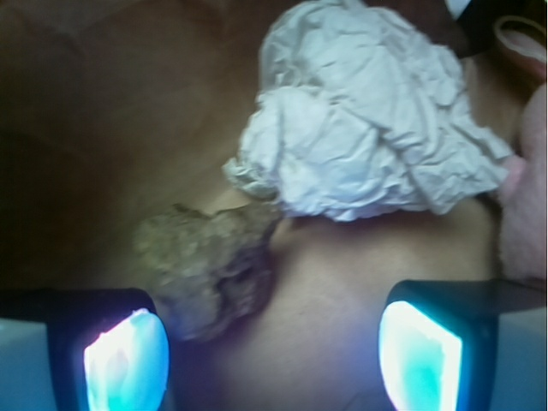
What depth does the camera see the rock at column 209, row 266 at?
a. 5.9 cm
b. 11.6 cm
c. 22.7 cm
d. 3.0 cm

a.

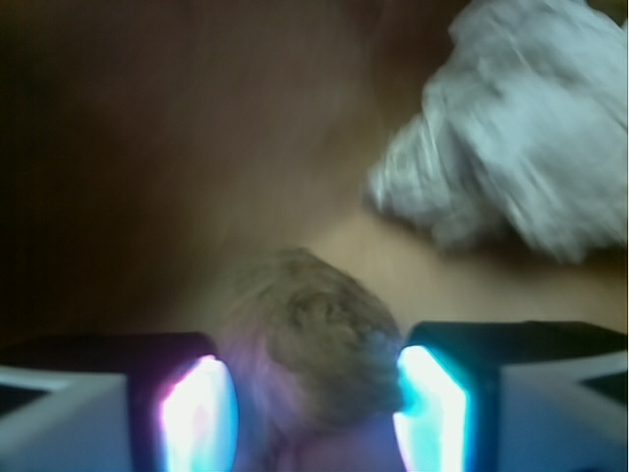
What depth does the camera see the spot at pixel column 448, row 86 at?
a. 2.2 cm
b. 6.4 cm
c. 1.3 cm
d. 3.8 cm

b.

